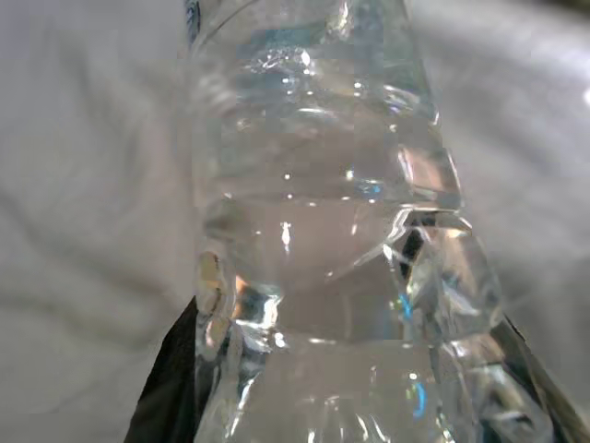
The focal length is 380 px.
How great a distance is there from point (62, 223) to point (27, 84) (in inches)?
5.97

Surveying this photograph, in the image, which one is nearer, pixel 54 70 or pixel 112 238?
pixel 112 238

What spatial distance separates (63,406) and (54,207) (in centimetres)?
10.0

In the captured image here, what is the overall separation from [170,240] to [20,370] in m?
0.07

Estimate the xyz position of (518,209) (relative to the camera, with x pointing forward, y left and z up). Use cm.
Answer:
(22.0, -13.2, 0.7)

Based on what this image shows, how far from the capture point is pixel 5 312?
146 mm

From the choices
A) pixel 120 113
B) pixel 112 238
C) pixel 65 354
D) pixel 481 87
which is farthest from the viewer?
pixel 481 87

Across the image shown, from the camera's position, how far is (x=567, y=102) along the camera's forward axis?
33.8cm

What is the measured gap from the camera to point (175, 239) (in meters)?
0.17

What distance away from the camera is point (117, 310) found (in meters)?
0.15

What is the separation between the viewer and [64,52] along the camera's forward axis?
0.977 ft

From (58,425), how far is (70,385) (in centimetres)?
1.3

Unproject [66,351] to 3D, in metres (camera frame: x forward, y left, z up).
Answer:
(0.139, 0.086, -0.048)

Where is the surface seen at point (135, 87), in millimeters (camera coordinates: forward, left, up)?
(267, 116, 97)

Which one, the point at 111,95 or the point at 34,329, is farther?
the point at 111,95

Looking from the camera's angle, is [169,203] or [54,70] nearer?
[169,203]

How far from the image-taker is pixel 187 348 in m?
0.07

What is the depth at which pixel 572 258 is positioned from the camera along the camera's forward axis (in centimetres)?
20.3

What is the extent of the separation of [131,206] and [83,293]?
0.05 meters

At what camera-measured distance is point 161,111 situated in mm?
245

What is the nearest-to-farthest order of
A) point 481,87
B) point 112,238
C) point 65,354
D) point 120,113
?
point 65,354 → point 112,238 → point 120,113 → point 481,87

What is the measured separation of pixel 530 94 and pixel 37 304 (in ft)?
1.31

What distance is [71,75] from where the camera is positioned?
0.27 metres
